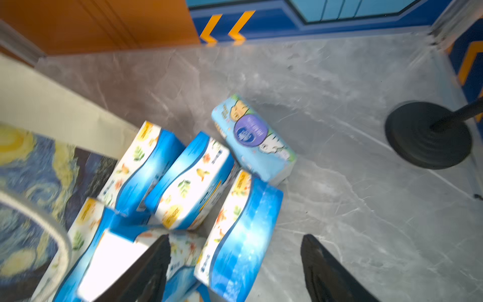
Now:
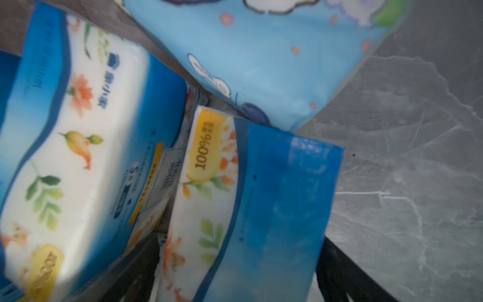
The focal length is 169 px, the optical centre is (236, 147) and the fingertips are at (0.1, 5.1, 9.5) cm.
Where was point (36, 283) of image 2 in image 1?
[169, 218]
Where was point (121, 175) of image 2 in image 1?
[209, 186]
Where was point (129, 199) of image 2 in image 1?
[205, 198]
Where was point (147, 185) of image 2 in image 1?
[211, 195]
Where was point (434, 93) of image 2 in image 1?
[345, 190]
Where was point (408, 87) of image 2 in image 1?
[333, 184]
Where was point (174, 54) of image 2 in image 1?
[236, 154]
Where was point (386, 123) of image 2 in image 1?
[323, 199]
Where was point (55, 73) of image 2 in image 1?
[200, 151]
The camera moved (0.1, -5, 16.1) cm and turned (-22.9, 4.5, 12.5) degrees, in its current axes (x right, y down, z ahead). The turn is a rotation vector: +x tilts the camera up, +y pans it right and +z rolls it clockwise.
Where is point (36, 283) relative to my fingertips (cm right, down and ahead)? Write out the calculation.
In image 1: (169, 218)
Lens distortion: small
With the camera's turn undone = (169, 218) rotated by (22.9, -4.5, -12.5) degrees = (169, 161)
Disparity in x = 169 - 36 = 133 px
Pixels from centre = 169 - 236 = -67 px
Depth = (focal length * move right - pixels from centre * move ahead) / disparity = (169 * 0.1 - (-67) * 16.1) / 133 = (16.9 - (-1078.7)) / 133 = 1095.6 / 133 = 8.2 cm
Right of the camera: about -9.7 cm
Down from the camera: about 6.1 cm
From the fingertips = (right, down, depth) - fingertips = (-9.7, 6.1, 8.2) - (0.1, 5.1, 9.5) = (-9.8, 1.0, -1.3) cm
Between the fingers? no
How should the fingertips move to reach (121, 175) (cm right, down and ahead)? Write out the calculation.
In image 1: (209, 186)
Lens distortion: small
With the camera's turn undone = (209, 186) rotated by (22.9, -4.5, -12.5) degrees = (197, 124)
Disparity in x = 197 - 121 = 76 px
Pixels from centre = 197 - 236 = -39 px
Depth = (focal length * move right - pixels from centre * move ahead) / disparity = (169 * 0.1 - (-39) * 16.1) / 76 = (16.9 - (-627.9)) / 76 = 644.8 / 76 = 8.5 cm
Right of the camera = (x - centre x) * depth / focal length = (121 - 236) * 8.5 / 169 = -5.8 cm
Down from the camera = (y - centre y) * depth / focal length = (175 - 147) * 8.5 / 169 = 1.4 cm
From the fingertips = (right, down, depth) - fingertips = (-5.8, 1.4, 8.5) - (0.1, 5.1, 9.5) = (-5.9, -3.7, -1.0) cm
Between the fingers? no
